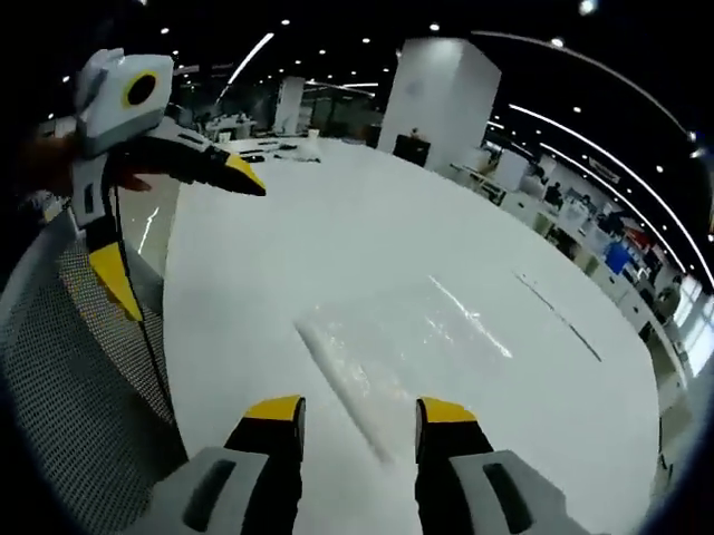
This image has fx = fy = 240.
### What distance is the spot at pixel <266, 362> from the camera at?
0.188 metres

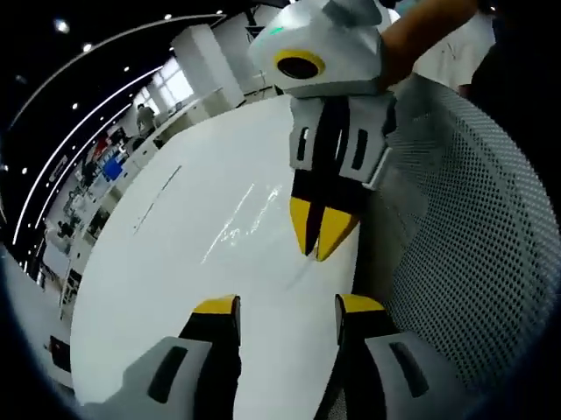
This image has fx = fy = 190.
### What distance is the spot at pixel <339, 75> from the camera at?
0.084 metres

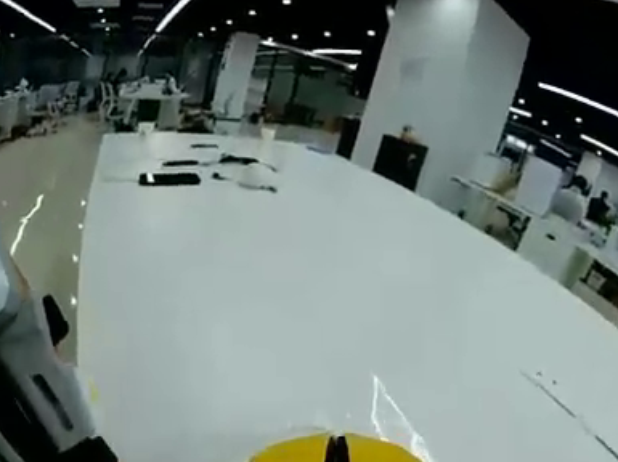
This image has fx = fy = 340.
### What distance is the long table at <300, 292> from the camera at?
0.507 metres

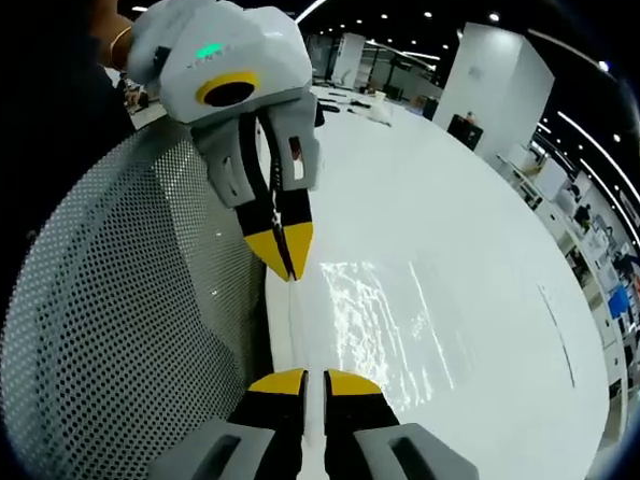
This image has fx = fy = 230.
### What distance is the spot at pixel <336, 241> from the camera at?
0.283 metres

